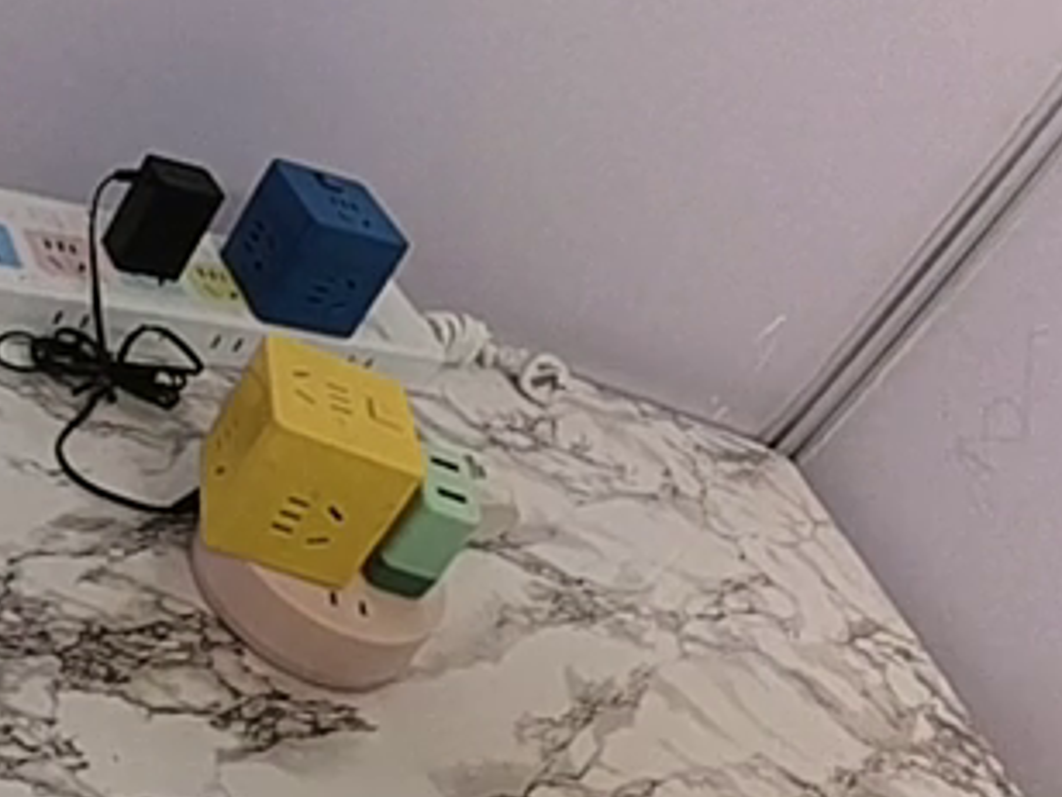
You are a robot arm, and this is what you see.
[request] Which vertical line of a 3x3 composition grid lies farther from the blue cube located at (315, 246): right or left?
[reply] Right.
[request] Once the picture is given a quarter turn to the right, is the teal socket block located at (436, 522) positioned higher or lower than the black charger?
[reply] Lower.
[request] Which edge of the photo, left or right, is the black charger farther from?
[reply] Right.
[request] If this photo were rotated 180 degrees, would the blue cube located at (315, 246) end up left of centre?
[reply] No.
